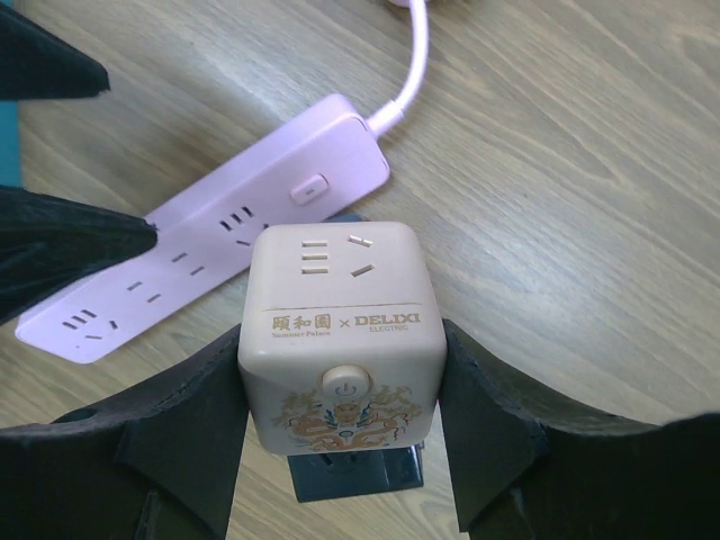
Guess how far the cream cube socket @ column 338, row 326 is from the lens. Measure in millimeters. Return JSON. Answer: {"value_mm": 118}
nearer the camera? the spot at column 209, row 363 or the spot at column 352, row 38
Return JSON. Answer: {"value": "spot at column 209, row 363"}
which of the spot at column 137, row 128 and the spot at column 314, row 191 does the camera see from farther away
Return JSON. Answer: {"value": "spot at column 137, row 128"}
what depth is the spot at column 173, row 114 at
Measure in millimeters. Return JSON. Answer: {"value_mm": 244}
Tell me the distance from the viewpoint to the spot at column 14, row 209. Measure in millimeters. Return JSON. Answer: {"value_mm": 115}
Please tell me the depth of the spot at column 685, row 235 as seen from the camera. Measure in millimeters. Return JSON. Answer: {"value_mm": 225}
